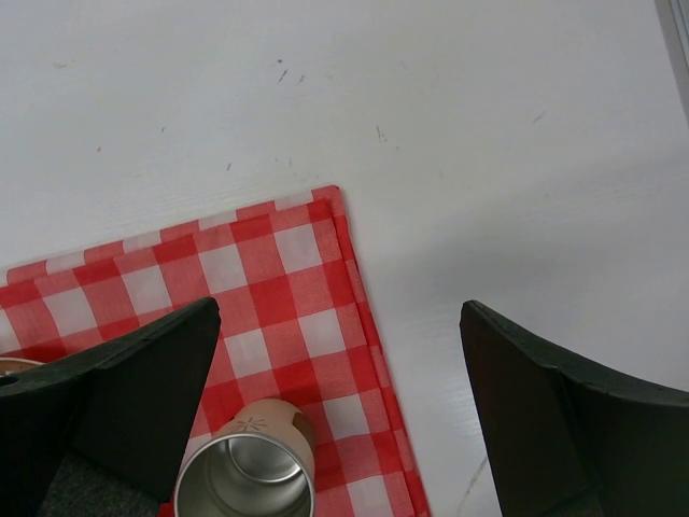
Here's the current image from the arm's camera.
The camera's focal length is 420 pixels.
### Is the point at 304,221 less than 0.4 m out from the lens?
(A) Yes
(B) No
A

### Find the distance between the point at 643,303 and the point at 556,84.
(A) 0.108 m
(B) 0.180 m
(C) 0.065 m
B

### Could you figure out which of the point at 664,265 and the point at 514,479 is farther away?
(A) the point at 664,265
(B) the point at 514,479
A

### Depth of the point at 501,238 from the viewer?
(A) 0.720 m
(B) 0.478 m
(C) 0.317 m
C

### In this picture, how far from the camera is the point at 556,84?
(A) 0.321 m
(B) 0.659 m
A

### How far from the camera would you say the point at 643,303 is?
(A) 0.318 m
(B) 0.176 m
A

